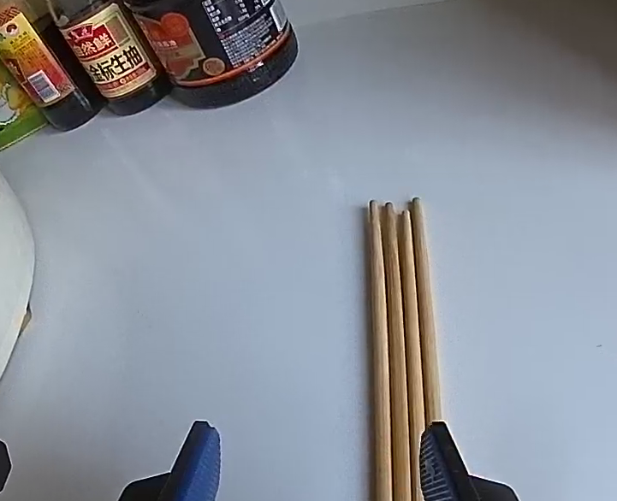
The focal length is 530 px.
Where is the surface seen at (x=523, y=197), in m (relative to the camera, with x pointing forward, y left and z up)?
(0.253, -0.109, 0.029)

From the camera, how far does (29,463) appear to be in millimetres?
242

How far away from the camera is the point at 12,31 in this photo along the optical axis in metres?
0.347

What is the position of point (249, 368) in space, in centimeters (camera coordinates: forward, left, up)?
(24.0, 2.8, -5.4)

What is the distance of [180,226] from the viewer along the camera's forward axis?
12.31 inches

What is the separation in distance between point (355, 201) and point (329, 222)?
0.061ft

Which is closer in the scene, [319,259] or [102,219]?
[319,259]

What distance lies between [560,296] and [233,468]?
0.537ft

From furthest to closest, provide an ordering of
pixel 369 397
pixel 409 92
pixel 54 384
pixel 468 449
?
pixel 409 92 > pixel 54 384 > pixel 369 397 > pixel 468 449

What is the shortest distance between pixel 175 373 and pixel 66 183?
0.220 metres

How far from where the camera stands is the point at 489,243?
0.797 ft

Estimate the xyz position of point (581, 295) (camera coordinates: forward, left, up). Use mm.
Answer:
(213, -122, -17)

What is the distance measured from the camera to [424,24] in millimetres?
374

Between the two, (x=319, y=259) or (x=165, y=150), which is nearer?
(x=319, y=259)

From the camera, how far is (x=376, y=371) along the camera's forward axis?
0.216 m

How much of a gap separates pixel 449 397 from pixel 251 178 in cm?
18.0

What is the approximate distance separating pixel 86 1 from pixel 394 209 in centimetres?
27.3

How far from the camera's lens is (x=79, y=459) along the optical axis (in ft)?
0.771

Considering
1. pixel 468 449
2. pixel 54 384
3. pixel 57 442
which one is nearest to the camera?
pixel 468 449

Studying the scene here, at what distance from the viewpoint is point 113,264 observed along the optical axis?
0.311 m

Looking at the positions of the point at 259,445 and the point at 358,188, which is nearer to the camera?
the point at 259,445

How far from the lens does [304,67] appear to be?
377 mm

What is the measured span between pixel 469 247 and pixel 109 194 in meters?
0.249
